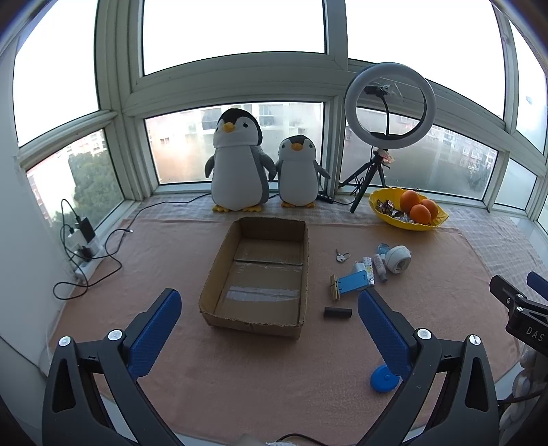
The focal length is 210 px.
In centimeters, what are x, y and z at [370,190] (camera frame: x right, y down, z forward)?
(36.8, -13.6, 70.2)

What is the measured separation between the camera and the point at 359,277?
38.0 cm

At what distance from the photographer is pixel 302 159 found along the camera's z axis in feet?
1.87

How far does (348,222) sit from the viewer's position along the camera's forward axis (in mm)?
589

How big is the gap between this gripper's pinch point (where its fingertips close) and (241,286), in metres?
0.30

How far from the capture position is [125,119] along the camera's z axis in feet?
1.80

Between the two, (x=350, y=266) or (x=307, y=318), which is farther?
(x=350, y=266)

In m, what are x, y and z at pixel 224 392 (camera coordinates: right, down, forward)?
(-0.069, 0.252, 0.251)

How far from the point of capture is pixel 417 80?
0.999ft

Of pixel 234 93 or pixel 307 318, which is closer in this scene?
pixel 307 318

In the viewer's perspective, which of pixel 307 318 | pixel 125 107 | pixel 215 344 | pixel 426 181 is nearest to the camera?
pixel 215 344

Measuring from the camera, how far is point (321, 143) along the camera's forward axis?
2.109 feet

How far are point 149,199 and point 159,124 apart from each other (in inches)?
11.61

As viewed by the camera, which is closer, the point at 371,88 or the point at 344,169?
the point at 371,88

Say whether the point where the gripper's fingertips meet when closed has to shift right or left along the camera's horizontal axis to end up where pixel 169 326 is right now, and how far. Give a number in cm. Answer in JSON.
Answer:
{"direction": "left", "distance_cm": 5.1}

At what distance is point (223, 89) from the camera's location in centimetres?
50.7

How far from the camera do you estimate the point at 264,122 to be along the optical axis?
0.61 m

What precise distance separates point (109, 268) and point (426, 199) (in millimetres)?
983

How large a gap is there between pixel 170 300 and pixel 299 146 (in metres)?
0.54

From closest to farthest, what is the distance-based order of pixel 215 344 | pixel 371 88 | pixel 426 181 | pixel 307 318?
pixel 215 344, pixel 307 318, pixel 371 88, pixel 426 181

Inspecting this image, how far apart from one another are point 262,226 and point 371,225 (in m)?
0.32

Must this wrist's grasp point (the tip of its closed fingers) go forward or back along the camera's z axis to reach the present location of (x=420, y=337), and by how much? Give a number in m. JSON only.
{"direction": "back", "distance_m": 0.069}

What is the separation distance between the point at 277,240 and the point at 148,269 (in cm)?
33.2

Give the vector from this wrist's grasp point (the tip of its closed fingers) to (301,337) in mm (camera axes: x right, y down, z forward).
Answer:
(55, 152, 200)

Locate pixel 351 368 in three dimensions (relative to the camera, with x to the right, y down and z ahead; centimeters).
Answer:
(13.3, 22.8, 27.2)

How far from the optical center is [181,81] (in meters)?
0.48

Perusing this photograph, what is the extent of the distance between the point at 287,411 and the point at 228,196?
55.4 centimetres
